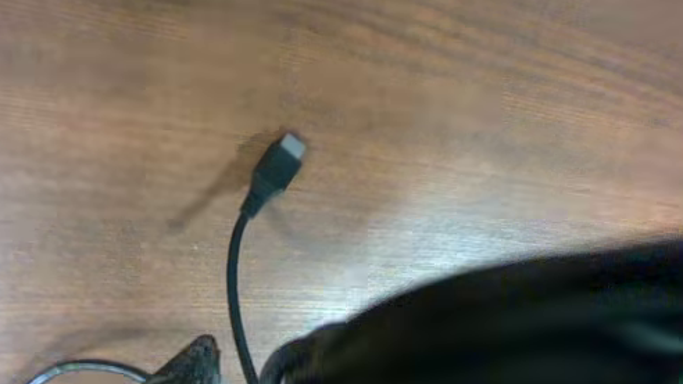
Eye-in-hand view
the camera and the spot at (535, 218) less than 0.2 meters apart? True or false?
false
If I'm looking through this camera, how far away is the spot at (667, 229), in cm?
37.8 centimeters
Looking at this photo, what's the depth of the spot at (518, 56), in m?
0.296 meters
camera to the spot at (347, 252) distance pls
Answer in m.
0.286 meters
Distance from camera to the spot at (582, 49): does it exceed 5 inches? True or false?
true
